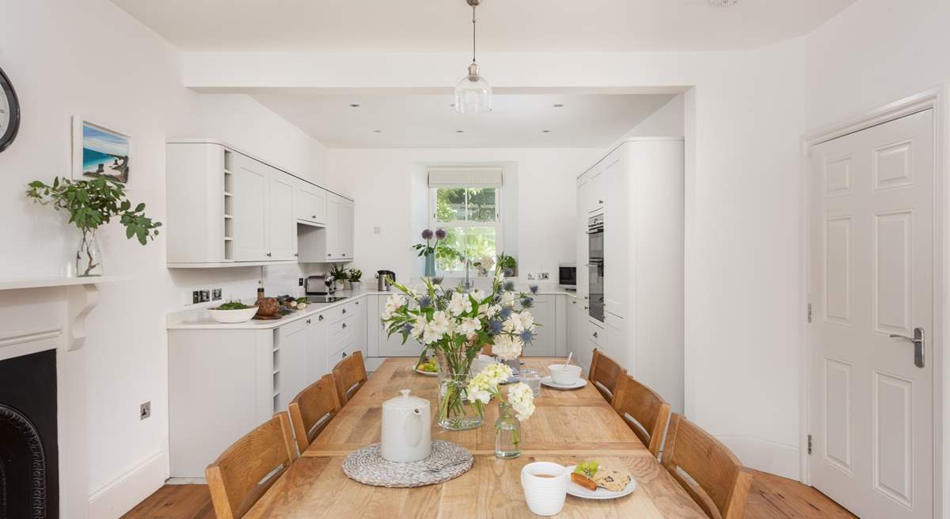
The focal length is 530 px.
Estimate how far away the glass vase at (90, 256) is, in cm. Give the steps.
Endpoints: (88, 231), (87, 277)
True size: about 20.3 cm
Size in the image = sqrt((88 - 87)^2 + (277 - 231)^2) = 46 px
Distance from the camera = focal length * true size / size in the image = 530 * 20.3 / 46 = 233.9 cm
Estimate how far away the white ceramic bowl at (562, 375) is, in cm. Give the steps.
Endpoints: (547, 368), (581, 370)
True size: about 14.5 cm
Size in the image = sqrt((581 - 547)^2 + (370 - 368)^2) = 34 px
Distance from the camera = focal length * true size / size in the image = 530 * 14.5 / 34 = 226.0 cm
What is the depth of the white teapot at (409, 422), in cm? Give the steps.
Endpoints: (406, 389), (406, 462)
True size: about 19.2 cm
Size in the image = 462 - 389 = 73 px
Distance from the camera = focal length * true size / size in the image = 530 * 19.2 / 73 = 139.4 cm
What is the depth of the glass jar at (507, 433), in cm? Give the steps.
Endpoints: (506, 402), (506, 459)
True size: about 15.4 cm
Size in the image = 459 - 402 = 57 px
Distance from the camera = focal length * true size / size in the image = 530 * 15.4 / 57 = 143.2 cm
